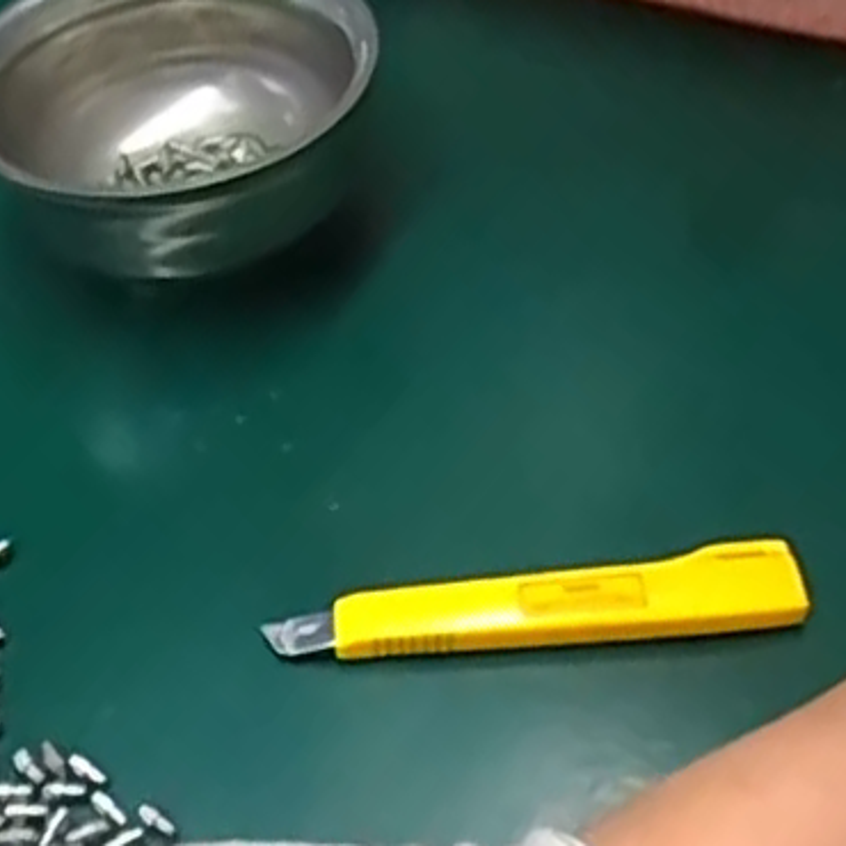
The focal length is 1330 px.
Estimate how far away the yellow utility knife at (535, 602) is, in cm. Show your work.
Edge pixels: (262, 633), (804, 581)
Actual size across the view ≈ 13.4 cm
Apparent size = √((804 - 262)² + (633 - 581)²) = 544 px
Distance from the camera = focal length × actual size / apparent size = 1330 × 13.4 / 544 = 32.8 cm
